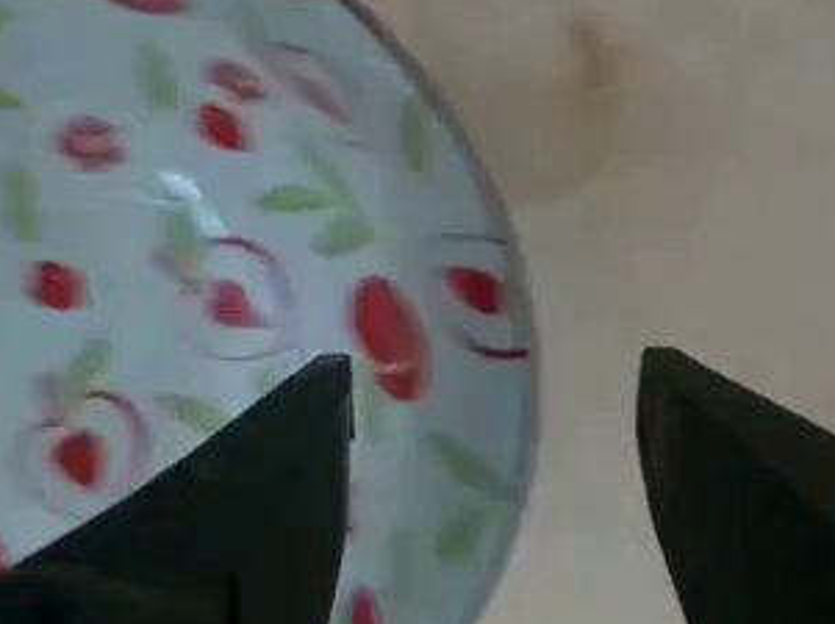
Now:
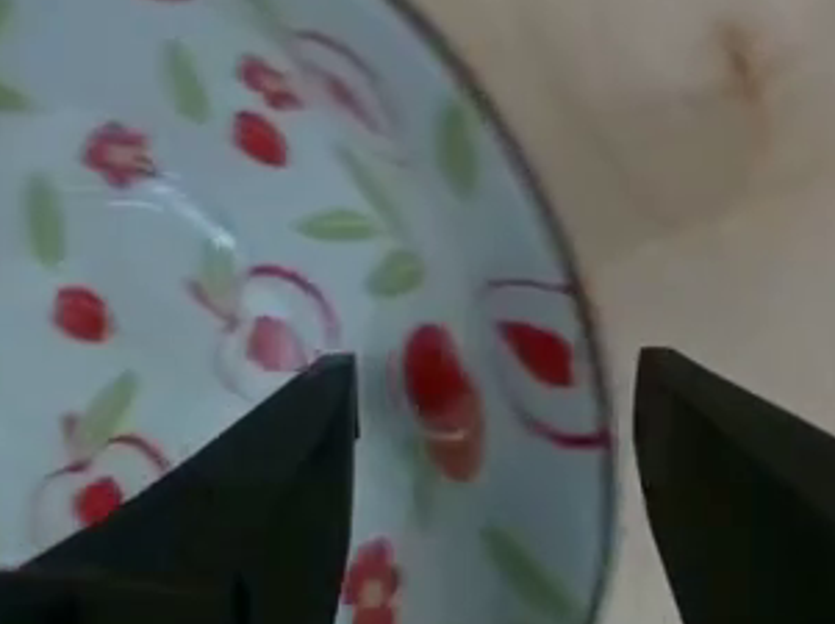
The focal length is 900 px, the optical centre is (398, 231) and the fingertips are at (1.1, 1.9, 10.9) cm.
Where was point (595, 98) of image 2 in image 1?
[475, 81]
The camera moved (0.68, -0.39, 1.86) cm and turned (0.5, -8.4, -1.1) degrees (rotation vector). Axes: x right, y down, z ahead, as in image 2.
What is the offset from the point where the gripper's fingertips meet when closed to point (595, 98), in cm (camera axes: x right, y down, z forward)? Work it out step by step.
In image 1: (475, 81)
Lens distortion: small
Without the rotation = (475, 81) rotated by (-0.5, 8.4, 1.1) degrees = (613, 88)
Parallax in x = 613 - 595 = 18 px
Pixels from centre = 613 - 398 = 215 px
Depth = (focal length * move right - pixels from centre * move ahead) / parallax = (900 * 0.68 - 215 * 1.86) / 18 = (612 - 399.9) / 18 = 212.1 / 18 = 11.8 cm
Right of the camera = (x - centre x) * depth / focal length = (595 - 398) * 11.8 / 900 = 2.6 cm
Down from the camera = (y - centre y) * depth / focal length = (98 - 231) * 11.8 / 900 = -1.7 cm
From the fingertips = (right, down, depth) - fingertips = (2.6, -1.7, 11.8) - (1.1, 1.9, 10.9) = (1.5, -3.6, 0.9) cm
Between the fingers? no
